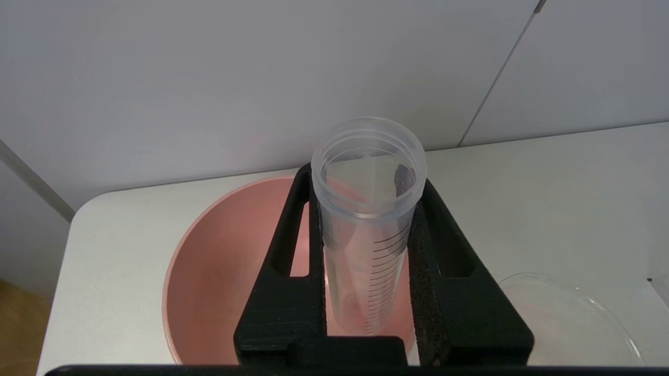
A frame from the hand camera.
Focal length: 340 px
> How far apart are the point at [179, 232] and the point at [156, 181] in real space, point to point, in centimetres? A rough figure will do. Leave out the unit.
6
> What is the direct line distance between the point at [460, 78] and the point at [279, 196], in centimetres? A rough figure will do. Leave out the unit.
19
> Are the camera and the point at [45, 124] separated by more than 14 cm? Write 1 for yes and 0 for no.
1
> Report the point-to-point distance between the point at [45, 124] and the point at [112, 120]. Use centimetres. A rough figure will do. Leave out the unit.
4
